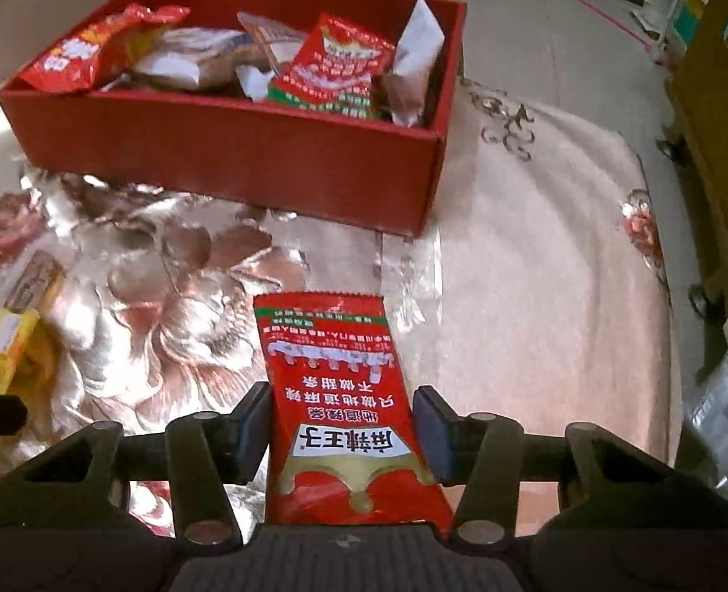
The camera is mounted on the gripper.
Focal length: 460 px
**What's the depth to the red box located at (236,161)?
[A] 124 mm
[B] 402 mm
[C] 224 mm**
C

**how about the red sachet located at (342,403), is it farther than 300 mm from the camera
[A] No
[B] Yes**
A

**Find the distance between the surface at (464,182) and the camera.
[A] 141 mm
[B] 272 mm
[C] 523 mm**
B

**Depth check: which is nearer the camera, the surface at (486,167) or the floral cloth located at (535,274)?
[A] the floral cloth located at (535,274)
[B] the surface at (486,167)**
A

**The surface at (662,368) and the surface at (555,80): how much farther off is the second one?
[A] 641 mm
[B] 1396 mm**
A

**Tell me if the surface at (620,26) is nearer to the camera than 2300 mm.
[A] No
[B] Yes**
B

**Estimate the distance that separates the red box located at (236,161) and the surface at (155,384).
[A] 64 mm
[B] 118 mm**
B

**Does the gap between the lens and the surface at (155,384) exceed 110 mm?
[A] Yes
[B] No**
A

